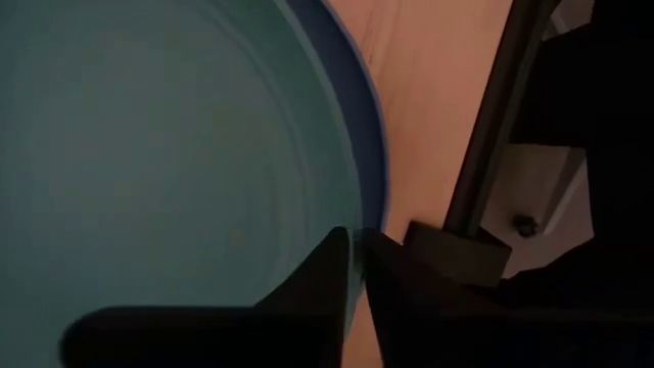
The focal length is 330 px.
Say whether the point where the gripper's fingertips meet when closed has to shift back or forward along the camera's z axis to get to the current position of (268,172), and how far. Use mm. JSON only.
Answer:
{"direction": "forward", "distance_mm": 64}

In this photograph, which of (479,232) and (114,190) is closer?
(114,190)

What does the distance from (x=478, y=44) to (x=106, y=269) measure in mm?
237

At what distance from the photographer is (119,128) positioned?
0.170 meters

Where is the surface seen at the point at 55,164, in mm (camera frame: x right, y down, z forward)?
(-144, -12, 172)

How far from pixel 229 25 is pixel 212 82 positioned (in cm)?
2.8

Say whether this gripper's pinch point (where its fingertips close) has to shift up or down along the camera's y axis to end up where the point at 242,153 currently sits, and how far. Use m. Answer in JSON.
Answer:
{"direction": "up", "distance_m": 0.037}

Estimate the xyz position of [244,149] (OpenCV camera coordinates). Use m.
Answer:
(-0.044, -0.020, 0.172)

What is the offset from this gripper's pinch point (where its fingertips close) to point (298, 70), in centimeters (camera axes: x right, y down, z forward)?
(-2.5, -7.5, 4.8)

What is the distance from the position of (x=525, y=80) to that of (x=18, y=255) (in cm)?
29.1

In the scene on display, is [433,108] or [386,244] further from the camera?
[433,108]

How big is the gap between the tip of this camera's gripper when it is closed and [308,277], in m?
0.043

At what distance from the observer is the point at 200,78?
16.3cm

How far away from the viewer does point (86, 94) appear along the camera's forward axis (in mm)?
165

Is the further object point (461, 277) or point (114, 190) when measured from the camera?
point (461, 277)

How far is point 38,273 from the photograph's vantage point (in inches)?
7.12

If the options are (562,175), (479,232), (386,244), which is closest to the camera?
(386,244)

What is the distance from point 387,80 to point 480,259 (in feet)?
0.385

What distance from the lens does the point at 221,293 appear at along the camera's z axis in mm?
187

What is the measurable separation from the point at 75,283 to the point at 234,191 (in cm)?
10.5

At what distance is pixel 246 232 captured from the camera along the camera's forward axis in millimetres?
183

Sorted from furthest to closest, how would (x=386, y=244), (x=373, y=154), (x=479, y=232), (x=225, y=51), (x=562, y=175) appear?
(x=562, y=175), (x=479, y=232), (x=373, y=154), (x=225, y=51), (x=386, y=244)

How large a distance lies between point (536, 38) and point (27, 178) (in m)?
0.278

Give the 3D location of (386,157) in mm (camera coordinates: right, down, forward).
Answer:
(30, -16, 176)

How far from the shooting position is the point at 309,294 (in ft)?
0.204

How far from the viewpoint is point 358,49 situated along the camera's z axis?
16.8 centimetres

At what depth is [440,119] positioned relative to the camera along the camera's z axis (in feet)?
0.592
